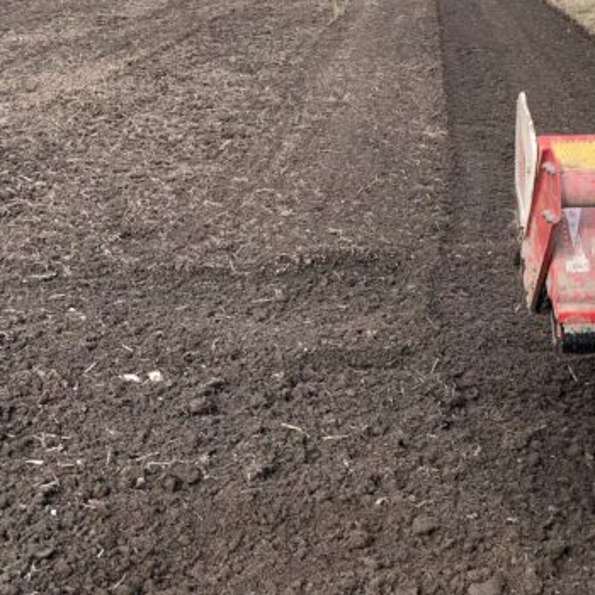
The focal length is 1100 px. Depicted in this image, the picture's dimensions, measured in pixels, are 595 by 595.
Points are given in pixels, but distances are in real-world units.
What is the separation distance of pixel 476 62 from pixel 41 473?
8.37 metres

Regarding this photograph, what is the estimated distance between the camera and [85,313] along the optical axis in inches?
170

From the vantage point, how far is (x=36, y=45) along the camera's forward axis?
11.8 metres

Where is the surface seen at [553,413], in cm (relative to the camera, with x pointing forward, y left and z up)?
(343, -81, -37)

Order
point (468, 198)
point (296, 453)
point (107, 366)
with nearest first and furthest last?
point (296, 453), point (107, 366), point (468, 198)

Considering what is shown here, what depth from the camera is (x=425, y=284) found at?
15.1 ft

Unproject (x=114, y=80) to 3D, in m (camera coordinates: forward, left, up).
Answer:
(9.41, 1.56, 1.85)

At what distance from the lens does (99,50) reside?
11.3 m

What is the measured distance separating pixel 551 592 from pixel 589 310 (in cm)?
78

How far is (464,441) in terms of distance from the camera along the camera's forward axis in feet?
10.8

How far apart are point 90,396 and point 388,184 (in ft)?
9.66

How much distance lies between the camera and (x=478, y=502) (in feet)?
9.79

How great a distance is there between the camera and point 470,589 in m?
2.64

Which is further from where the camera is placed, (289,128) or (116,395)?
(289,128)

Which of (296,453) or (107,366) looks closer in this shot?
(296,453)

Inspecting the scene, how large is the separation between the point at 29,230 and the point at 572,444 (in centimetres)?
304

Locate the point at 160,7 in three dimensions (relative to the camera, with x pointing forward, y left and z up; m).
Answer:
(15.64, 1.95, 4.13)

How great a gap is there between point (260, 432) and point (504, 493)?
789 millimetres

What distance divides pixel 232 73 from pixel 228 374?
6.39m

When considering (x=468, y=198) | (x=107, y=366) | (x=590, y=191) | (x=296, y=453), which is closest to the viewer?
(x=590, y=191)

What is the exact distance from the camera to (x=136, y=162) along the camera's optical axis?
21.6ft

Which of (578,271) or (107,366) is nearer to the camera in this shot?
(578,271)

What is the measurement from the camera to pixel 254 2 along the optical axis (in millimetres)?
16425
